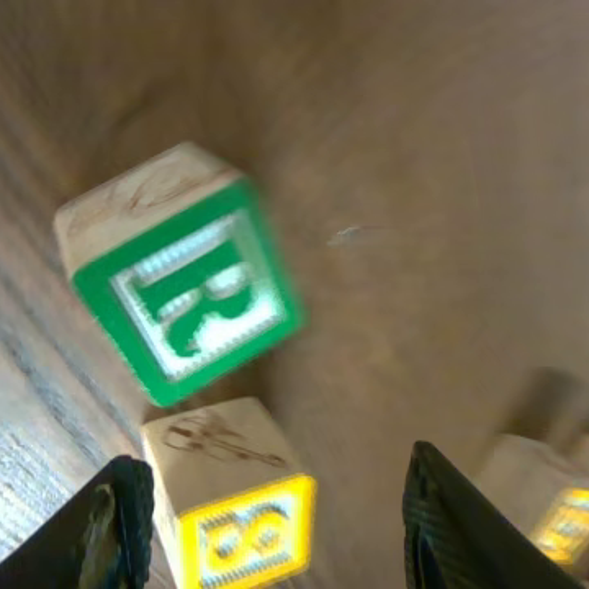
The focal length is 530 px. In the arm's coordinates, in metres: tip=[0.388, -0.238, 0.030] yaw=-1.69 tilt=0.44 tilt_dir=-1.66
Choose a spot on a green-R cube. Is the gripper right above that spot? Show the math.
Green-R cube: at (166, 244)
Spot straight below the gripper: (183, 368)
Offset right in the image ≈ -0.011 m
Offset up in the image ≈ 0.044 m
Image right, in the arm's axes = (cos(yaw), sin(yaw)) = (cos(-1.69), sin(-1.69)) = (-0.119, -0.993)
Image up, in the arm's axes = (-sin(yaw), cos(yaw)) = (0.993, -0.119)
Move = offset right · image right + offset up · image up = -0.011 · (-0.119, -0.993) + 0.044 · (0.993, -0.119) = (0.045, 0.006) m
Target = tip + move = (0.388, -0.238) + (0.045, 0.006) = (0.433, -0.232) m
Length of the move = √(0.045² + 0.006²) = 0.045 m
Lined up (within 0.02 m)? 0.045 ≥ 0.02, so no
